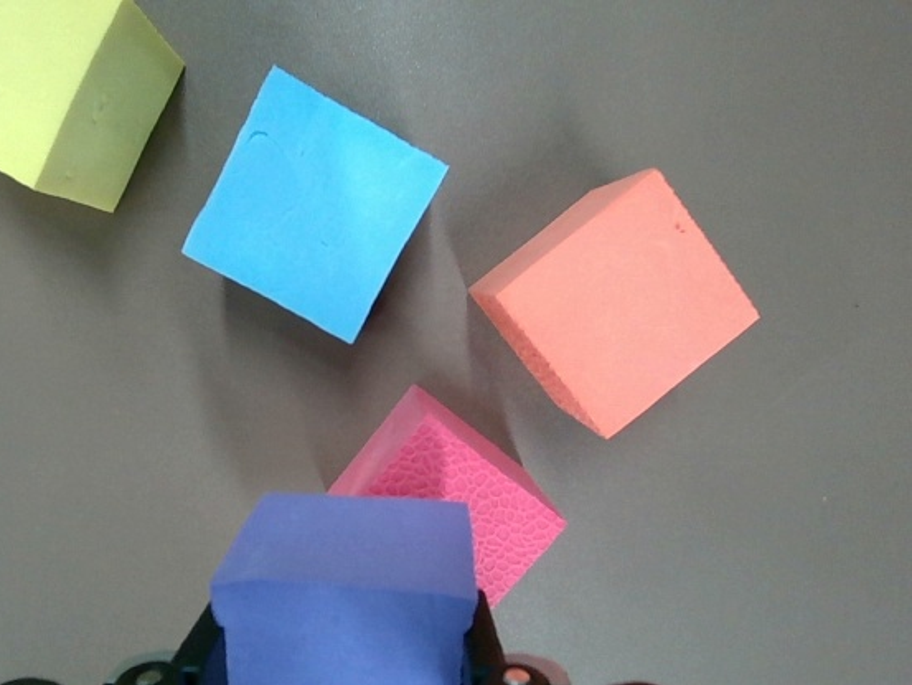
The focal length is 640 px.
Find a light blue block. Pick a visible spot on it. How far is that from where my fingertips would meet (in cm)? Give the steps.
Where the fingertips would meet: pixel (349, 644), depth ≈ 16.4 cm
Light blue block: pixel (315, 205), depth ≈ 19.1 cm
Ahead = object depth - fingertip depth = 19.1 - 16.4 = 2.7 cm
Right of the fingertips ≈ -1.2 cm
Down from the fingertips ≈ -12.1 cm
Distance = √(ahead² + right² + down²) = √(2.7² + (-1.2)² + (-12.1)²) = 12.5 cm
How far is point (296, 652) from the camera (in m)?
0.136
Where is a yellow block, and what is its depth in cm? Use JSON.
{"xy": [51, 89], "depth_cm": 18.2}
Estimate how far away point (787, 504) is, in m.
0.276
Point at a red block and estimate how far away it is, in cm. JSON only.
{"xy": [620, 297], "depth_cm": 19.8}
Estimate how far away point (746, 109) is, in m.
0.246
